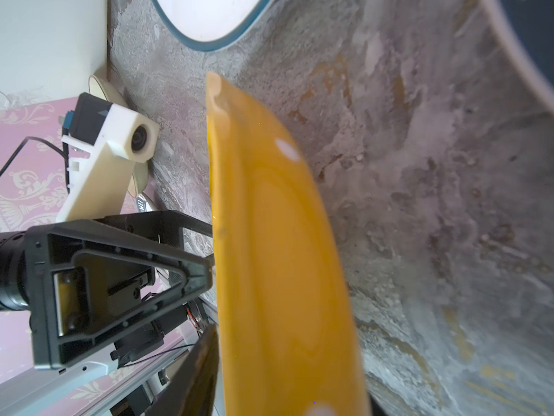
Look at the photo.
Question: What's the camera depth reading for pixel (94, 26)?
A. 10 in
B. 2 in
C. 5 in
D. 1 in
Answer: A

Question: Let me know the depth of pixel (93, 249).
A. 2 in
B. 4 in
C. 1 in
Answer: B

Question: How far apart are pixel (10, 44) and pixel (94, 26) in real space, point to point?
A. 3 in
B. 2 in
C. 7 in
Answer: A

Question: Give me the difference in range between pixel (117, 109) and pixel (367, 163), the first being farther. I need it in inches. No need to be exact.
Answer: 2 in

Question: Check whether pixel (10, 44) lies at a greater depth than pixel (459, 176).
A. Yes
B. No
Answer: A

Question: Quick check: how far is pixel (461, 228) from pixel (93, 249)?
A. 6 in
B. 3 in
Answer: A

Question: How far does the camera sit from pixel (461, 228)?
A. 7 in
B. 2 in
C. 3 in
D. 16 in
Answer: C

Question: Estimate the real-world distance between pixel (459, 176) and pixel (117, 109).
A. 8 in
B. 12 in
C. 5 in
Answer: A

